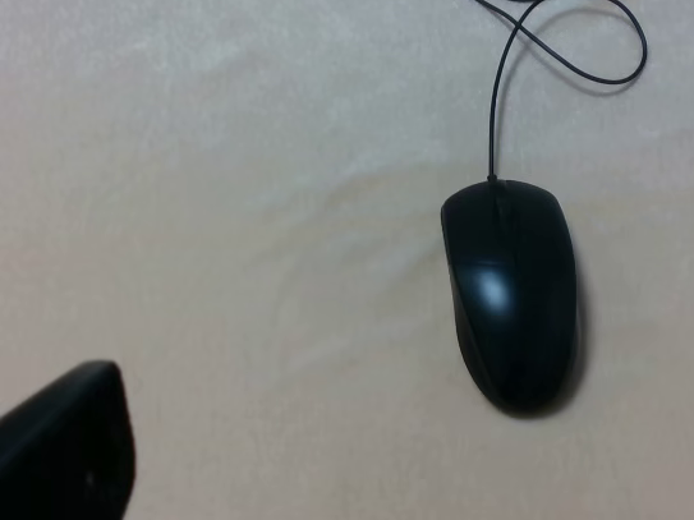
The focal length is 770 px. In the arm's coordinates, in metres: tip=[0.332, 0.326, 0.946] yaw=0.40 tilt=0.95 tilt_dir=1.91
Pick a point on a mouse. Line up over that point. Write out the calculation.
Mouse: pixel (511, 289)
Going straight down, the gripper lands: below the image
Error right in the image: about 0.052 m
Error up in the image: about 0.107 m
Image right, in the arm's axes = (cos(yaw), sin(yaw)) = (cos(0.40), sin(0.40)) = (0.921, 0.389)
Image up, in the arm's axes = (-sin(yaw), cos(yaw)) = (-0.389, 0.921)
Move = error right * image right + error up * image up = 0.052 * (0.921, 0.389) + 0.107 * (-0.389, 0.921) = (0.006, 0.119) m
Goal = tip + move = (0.332, 0.326) + (0.006, 0.119) = (0.338, 0.445) m
Distance to move = sqrt(0.006^2 + 0.119^2) = 0.119 m
Lined up to begin with (within 0.02 m)? 0.119 >= 0.02, so no
